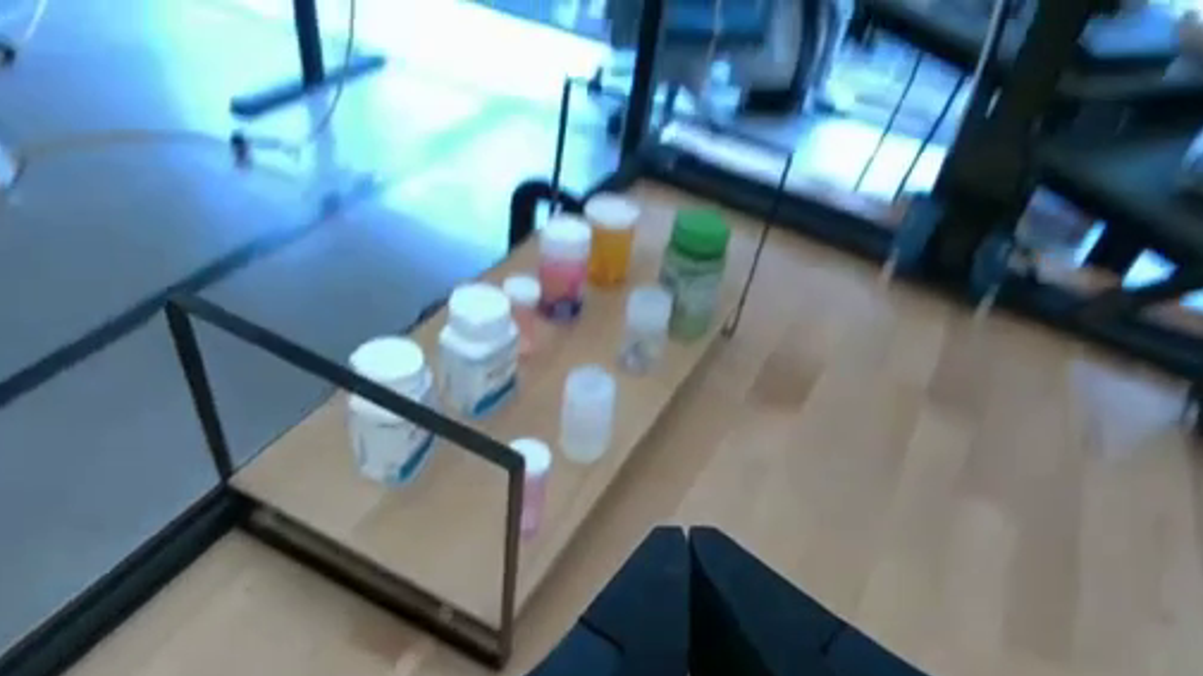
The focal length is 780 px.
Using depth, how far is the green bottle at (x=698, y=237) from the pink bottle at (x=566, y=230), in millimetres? 98 mm
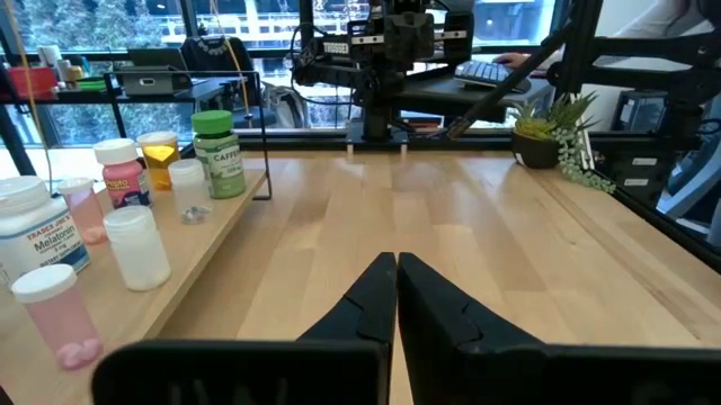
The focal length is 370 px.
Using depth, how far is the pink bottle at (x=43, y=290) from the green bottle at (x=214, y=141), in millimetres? 252 mm
